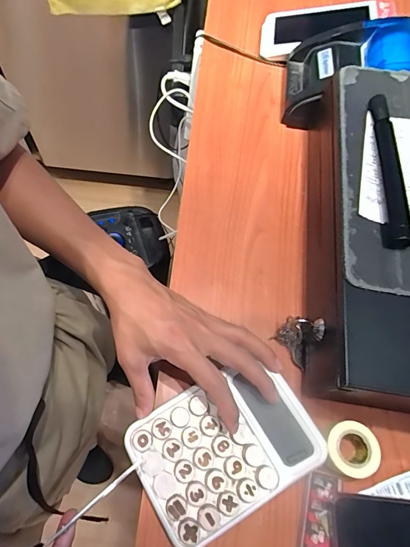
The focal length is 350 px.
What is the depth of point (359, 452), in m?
0.304
